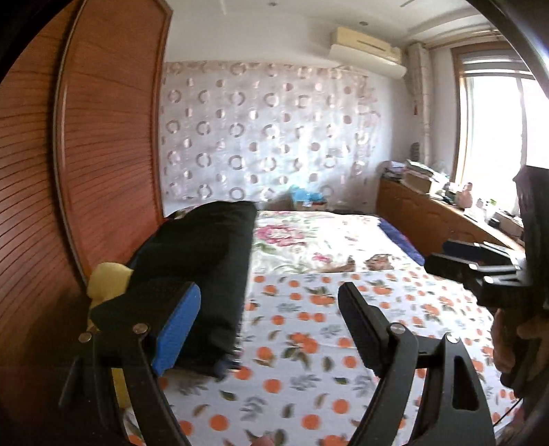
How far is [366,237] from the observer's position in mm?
1225

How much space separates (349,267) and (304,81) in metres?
1.726

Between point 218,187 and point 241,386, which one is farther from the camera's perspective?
point 218,187

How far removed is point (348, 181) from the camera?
208.6cm

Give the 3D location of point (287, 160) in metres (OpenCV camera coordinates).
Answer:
(0.127, -0.597, 1.991)

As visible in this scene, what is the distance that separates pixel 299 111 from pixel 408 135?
4.193 feet

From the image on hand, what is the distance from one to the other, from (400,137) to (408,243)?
4.669 ft

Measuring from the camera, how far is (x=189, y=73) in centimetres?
153.6

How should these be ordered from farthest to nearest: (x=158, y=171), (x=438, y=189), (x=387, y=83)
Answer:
(x=387, y=83)
(x=438, y=189)
(x=158, y=171)

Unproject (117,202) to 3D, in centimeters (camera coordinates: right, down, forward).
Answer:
(-62.8, -8.9, 68.6)

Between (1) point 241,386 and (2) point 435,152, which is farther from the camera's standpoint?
(2) point 435,152

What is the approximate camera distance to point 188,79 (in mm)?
1562

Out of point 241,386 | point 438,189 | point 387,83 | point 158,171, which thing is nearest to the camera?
point 241,386

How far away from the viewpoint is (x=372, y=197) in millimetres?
2165

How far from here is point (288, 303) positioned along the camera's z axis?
13.96 inches

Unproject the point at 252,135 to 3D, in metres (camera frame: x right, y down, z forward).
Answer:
(-0.197, -0.819, 1.859)

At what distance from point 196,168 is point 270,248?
1.318 metres

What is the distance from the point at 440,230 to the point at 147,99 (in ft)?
6.868

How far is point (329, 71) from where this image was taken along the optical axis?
5.403 ft

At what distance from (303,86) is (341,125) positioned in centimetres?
52.9

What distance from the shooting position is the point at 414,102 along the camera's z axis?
168.3cm

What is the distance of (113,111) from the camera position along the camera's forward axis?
0.553m
